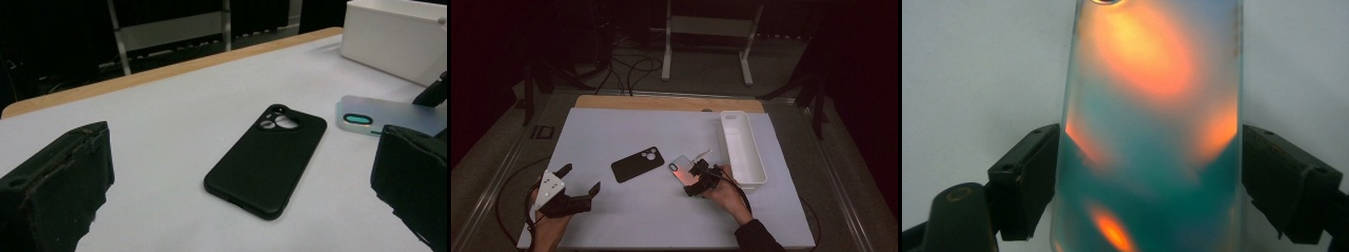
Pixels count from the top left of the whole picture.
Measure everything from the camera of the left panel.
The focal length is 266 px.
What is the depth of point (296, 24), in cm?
277.1
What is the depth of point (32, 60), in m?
1.70
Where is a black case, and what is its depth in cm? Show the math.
Position in the image: (269, 161)
Endpoints: (238, 142), (302, 174)
Size in pixels = √((302 - 238)² + (174 - 142)²) = 72 px
Physical size ≈ 7.3 cm
Distance = focal length × physical size / size in pixels = 266 × 7.3 / 72 = 27.0 cm
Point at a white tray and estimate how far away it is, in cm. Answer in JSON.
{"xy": [398, 44], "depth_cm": 40.1}
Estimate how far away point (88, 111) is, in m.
0.37
